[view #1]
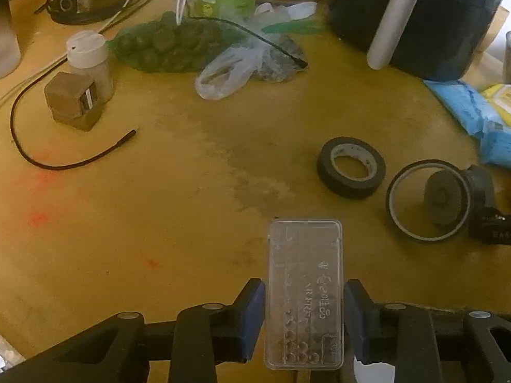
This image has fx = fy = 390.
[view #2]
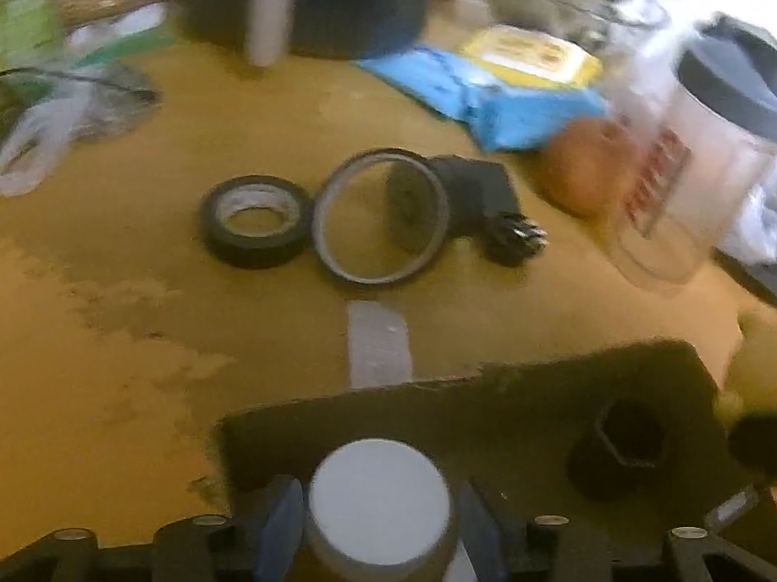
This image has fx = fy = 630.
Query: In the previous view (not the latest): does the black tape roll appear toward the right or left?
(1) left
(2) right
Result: (2) right
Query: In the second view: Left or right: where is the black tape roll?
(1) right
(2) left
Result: (2) left
